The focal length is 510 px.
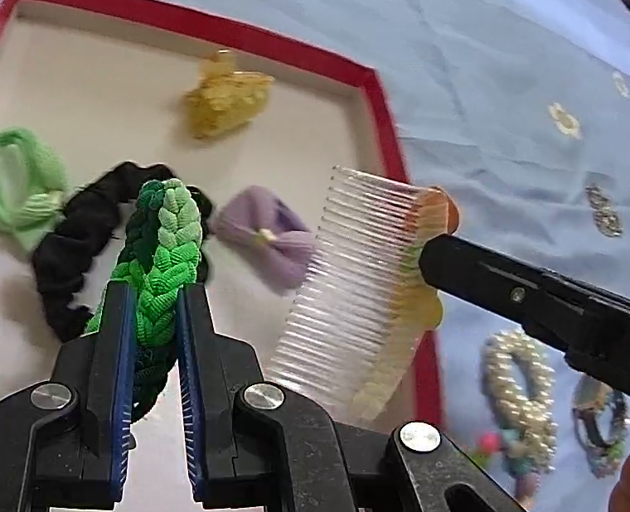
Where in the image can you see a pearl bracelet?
(520,394)

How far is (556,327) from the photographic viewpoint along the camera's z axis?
15.4 centimetres

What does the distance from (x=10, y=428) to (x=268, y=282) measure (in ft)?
0.517

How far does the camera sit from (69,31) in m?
0.222

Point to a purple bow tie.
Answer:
[264, 241]

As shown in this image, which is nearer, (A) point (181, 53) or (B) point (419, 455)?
(B) point (419, 455)

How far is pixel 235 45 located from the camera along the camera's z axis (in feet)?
0.859

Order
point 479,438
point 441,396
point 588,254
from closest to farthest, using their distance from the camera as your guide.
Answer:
point 441,396 < point 479,438 < point 588,254

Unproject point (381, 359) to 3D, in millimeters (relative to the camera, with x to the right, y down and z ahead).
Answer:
(25, 37, 183)

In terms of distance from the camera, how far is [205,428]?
78 mm

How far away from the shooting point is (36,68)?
0.673 ft

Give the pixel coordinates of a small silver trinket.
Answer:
[603,208]

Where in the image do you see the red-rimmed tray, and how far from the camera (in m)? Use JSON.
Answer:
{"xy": [372, 90], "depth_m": 0.289}

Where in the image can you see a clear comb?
(351, 278)

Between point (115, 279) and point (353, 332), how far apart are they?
88 millimetres

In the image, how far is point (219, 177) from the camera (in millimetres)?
234

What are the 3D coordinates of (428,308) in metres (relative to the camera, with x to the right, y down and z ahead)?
(0.043, 0.020, 0.185)

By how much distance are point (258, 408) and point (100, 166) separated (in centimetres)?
16.2

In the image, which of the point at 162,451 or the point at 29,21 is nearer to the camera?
the point at 162,451

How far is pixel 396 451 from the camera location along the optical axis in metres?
0.078

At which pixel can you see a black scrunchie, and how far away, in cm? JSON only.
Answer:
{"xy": [76, 237], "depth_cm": 16.2}

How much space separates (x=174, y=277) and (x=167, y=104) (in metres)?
0.141

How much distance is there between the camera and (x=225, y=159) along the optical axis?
0.790 ft
